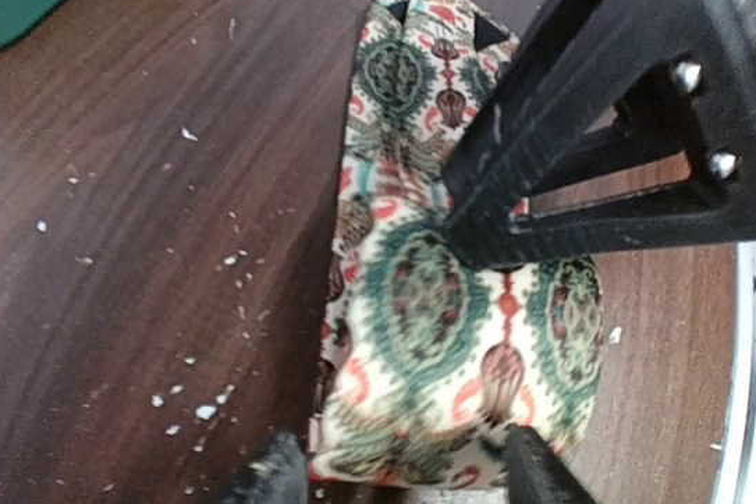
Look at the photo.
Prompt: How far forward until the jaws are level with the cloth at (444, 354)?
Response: 13 mm.

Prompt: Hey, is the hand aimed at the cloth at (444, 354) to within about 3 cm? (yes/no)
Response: Yes.

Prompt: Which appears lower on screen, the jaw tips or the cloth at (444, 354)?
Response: The jaw tips.

